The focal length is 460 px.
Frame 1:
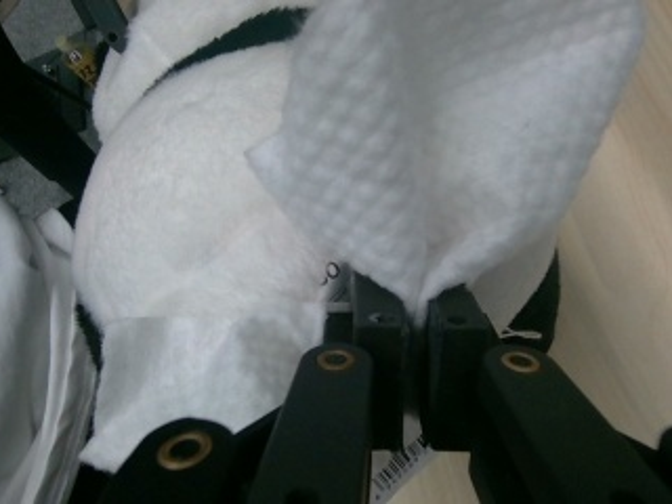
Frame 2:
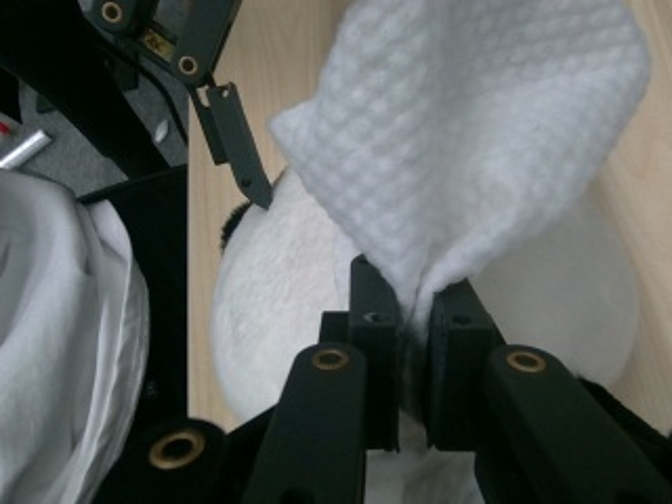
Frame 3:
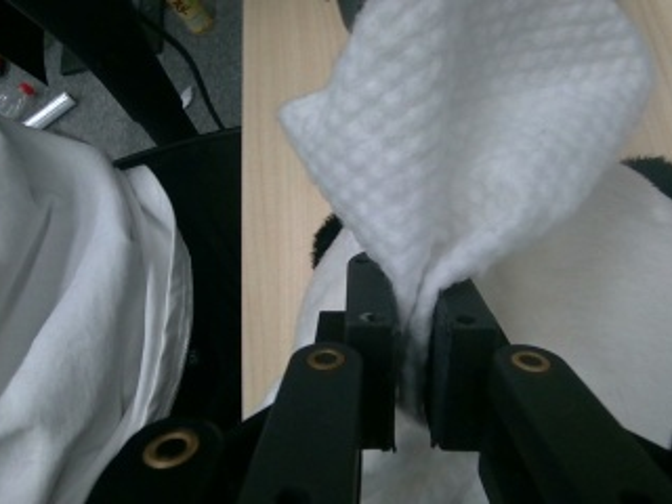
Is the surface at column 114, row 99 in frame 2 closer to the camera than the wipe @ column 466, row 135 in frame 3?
No.
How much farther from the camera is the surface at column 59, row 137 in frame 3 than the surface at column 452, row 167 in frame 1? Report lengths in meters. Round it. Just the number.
0.28
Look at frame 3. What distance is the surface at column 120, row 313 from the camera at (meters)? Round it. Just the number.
0.30
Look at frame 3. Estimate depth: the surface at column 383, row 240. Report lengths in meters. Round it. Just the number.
0.09
